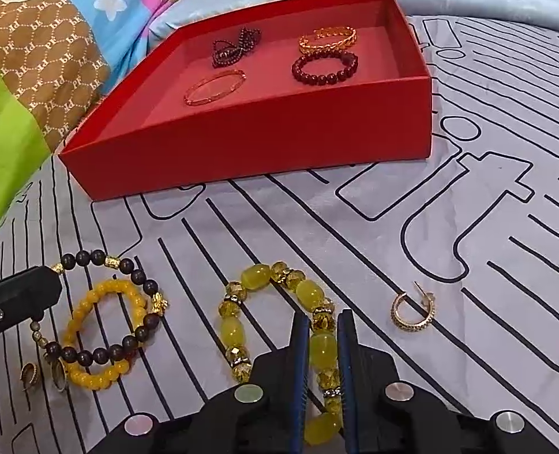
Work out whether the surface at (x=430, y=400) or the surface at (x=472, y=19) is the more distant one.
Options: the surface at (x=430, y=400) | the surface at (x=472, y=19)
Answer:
the surface at (x=472, y=19)
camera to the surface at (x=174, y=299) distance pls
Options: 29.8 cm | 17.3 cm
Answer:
17.3 cm
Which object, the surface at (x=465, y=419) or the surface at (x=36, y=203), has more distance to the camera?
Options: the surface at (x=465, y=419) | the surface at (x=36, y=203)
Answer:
the surface at (x=36, y=203)
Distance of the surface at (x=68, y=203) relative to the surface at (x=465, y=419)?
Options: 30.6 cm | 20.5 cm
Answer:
30.6 cm
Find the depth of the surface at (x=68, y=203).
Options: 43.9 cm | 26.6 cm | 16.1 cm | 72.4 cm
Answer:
26.6 cm
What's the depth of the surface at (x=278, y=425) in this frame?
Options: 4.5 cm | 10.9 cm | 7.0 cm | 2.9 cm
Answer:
7.0 cm
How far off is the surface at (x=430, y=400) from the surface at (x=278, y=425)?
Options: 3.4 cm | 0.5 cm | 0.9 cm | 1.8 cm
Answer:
3.4 cm
